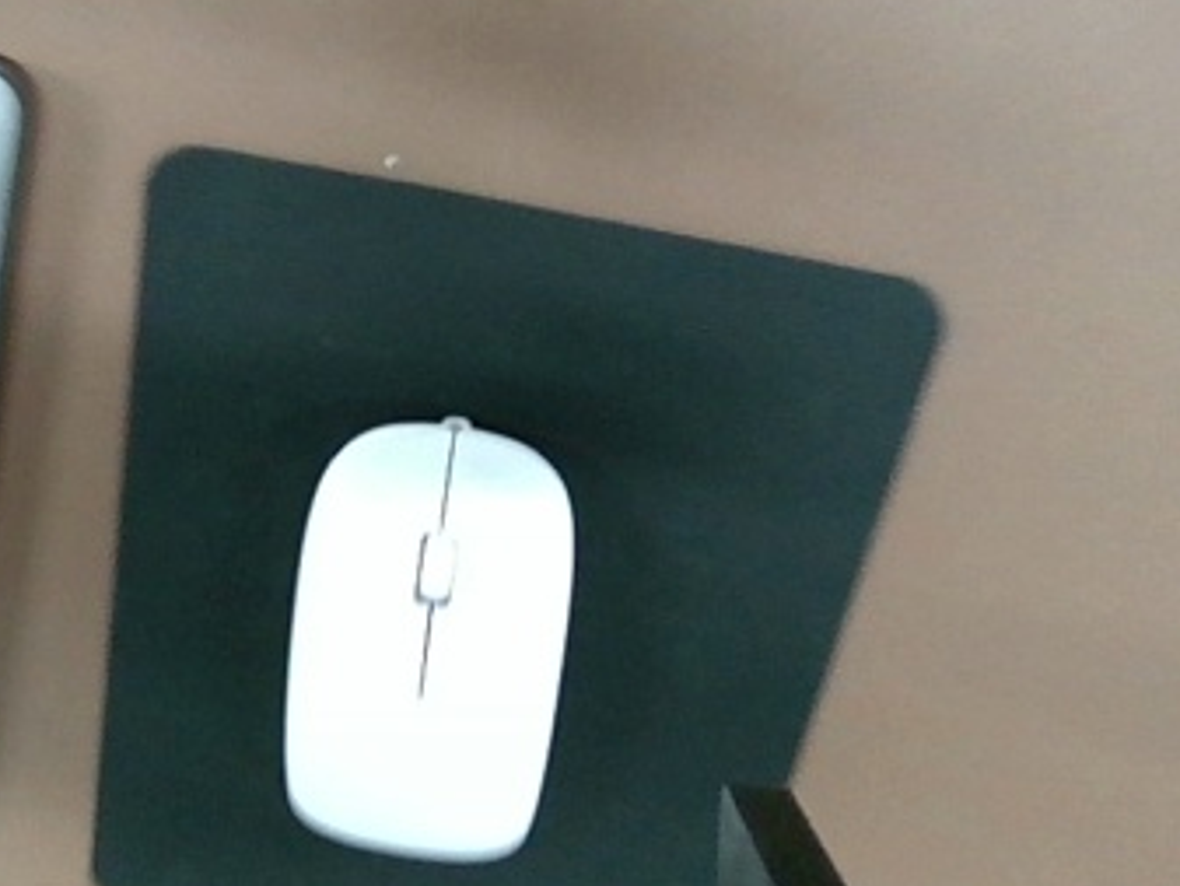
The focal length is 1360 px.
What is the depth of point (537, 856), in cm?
33.3
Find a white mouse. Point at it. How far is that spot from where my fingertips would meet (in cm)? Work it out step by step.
Where the fingertips would meet: at (324, 815), depth ≈ 16.4 cm
White mouse: at (435, 558), depth ≈ 29.0 cm
Ahead = object depth − fingertip depth = 29.0 − 16.4 = 12.6 cm
Right of the fingertips ≈ 1.6 cm
Down from the fingertips ≈ -0.8 cm
Total distance = √(ahead² + right² + down²) = √(12.6² + 1.6² + (-0.8)²) = 12.7 cm
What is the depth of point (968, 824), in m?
0.318
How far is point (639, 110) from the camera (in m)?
0.265
